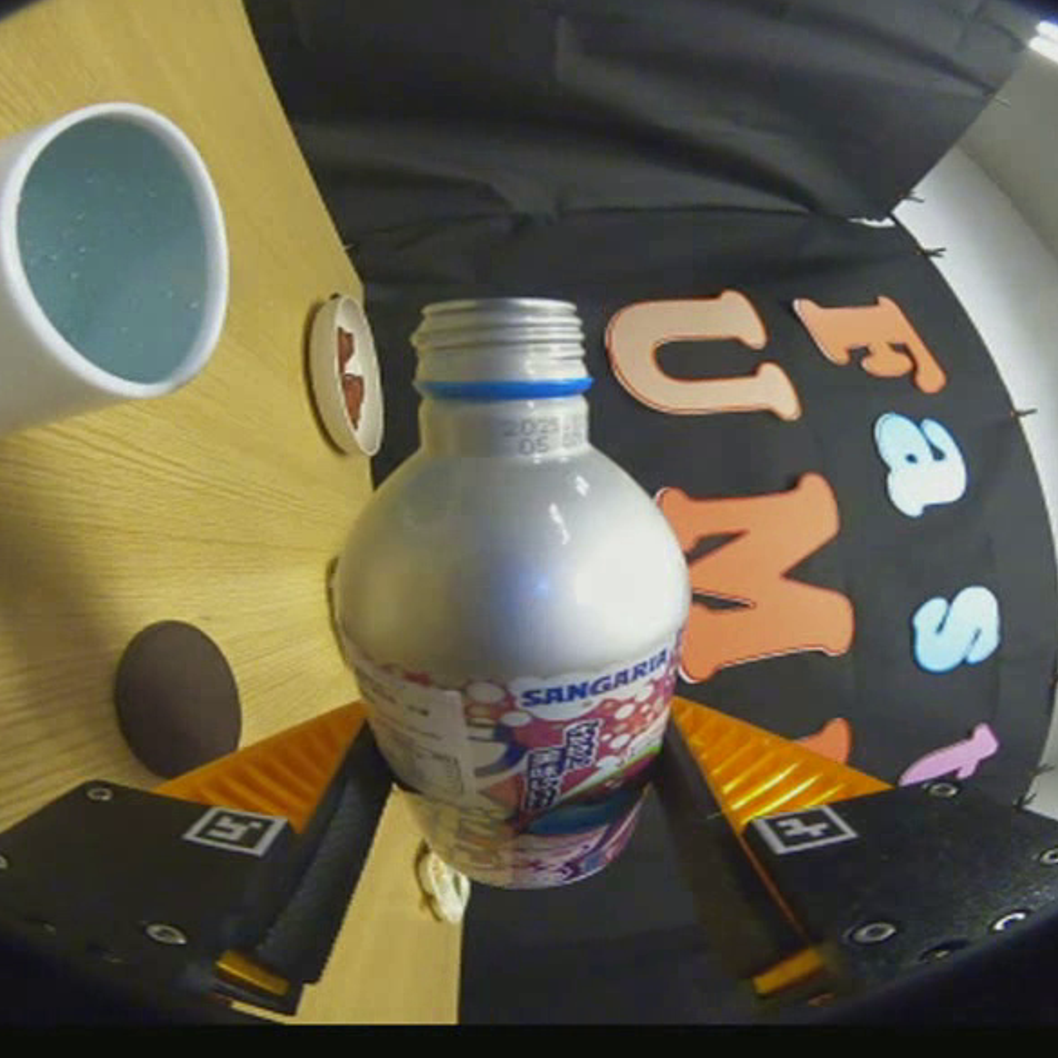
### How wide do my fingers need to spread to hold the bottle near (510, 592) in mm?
60 millimeters

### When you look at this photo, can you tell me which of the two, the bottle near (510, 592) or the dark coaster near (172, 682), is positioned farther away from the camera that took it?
the dark coaster

